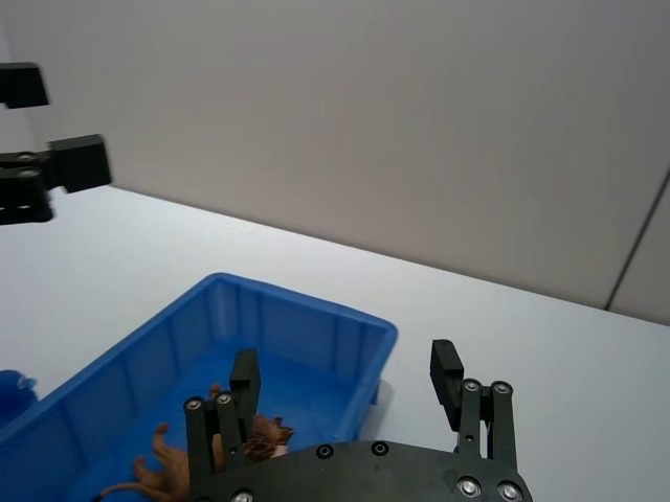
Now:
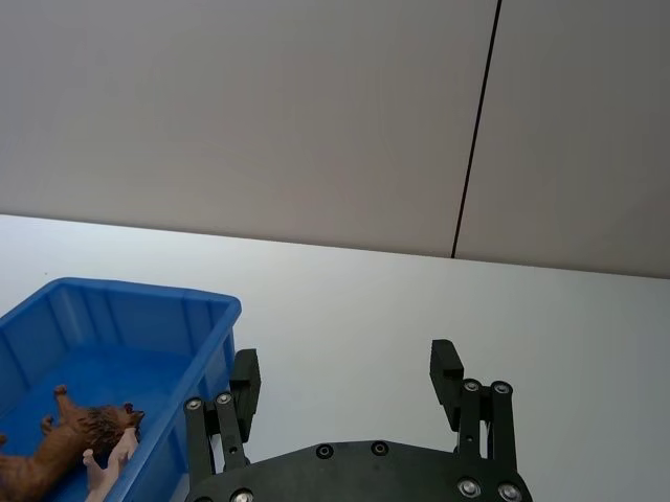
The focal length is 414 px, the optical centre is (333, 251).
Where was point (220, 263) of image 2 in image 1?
[351, 275]
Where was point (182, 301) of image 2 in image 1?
[336, 318]
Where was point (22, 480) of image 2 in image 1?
[183, 476]
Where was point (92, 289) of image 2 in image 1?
[247, 288]
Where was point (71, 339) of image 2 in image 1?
[216, 333]
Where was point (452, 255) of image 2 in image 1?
[606, 307]
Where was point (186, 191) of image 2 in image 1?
[323, 197]
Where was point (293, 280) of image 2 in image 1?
[428, 307]
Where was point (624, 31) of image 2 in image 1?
out of view
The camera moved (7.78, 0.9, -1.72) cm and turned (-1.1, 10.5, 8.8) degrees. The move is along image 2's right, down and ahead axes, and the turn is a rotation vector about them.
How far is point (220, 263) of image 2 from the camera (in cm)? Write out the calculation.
In image 1: (351, 275)
Lens distortion: small
Without the rotation = (351, 275) rotated by (1.1, -10.5, -8.8) degrees = (278, 270)
Shift in x = 278 - 220 = 58 px
Pixels from centre = 278 - 333 = -55 px
Depth = (focal length * move right - pixels from centre * move ahead) / shift = (414 * 7.78 - (-55) * (-1.72)) / 58 = (3220.92 - 94.6) / 58 = 3126.32 / 58 = 53.9 cm
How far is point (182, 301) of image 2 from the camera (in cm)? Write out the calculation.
In image 1: (336, 318)
Lens distortion: small
Without the rotation = (336, 318) rotated by (1.1, -10.5, -8.8) degrees = (270, 315)
Shift in x = 270 - 182 = 88 px
Pixels from centre = 270 - 333 = -63 px
Depth = (focal length * move right - pixels from centre * move ahead) / shift = (414 * 7.78 - (-63) * (-1.72)) / 88 = (3220.92 - 108.36) / 88 = 3112.56 / 88 = 35.4 cm
